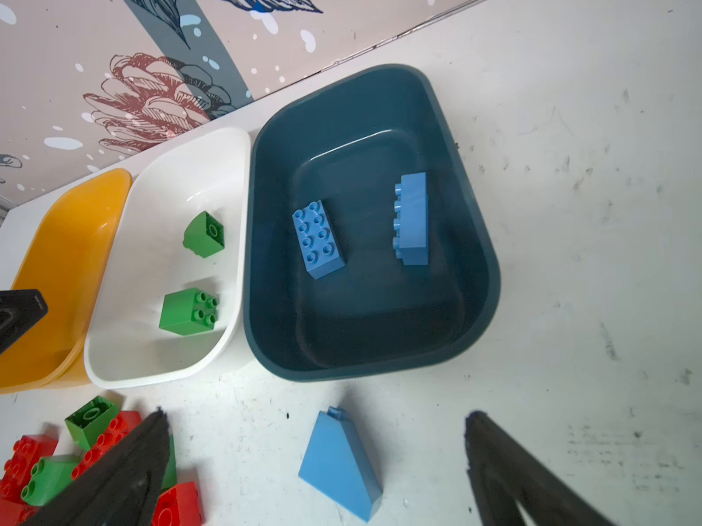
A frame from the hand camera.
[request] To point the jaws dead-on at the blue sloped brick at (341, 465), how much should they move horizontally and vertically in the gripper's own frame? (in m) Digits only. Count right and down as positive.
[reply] (+0.017, +0.102)
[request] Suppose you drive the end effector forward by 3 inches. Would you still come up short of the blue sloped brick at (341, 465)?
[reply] no
